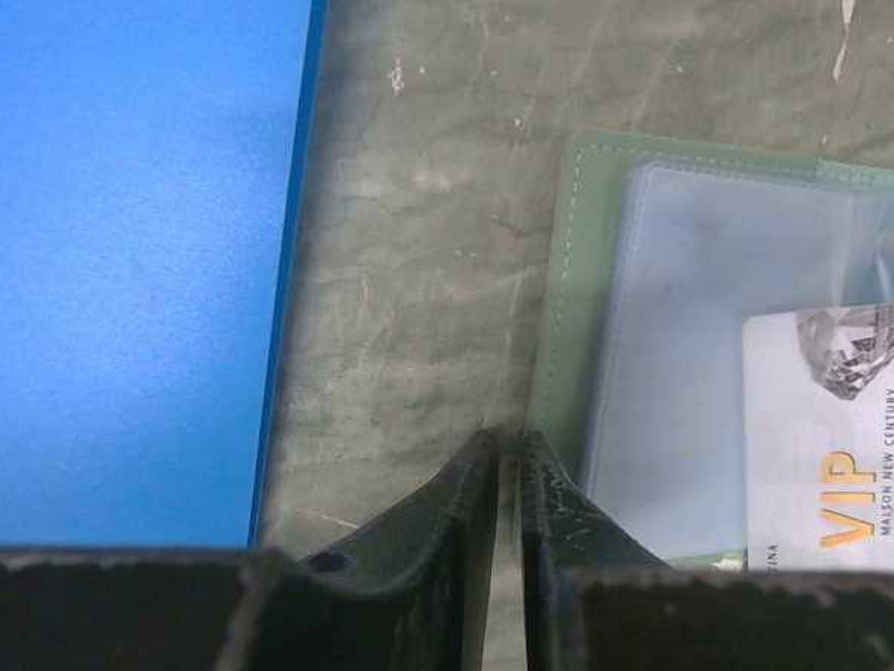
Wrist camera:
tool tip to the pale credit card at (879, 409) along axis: 0.007 m
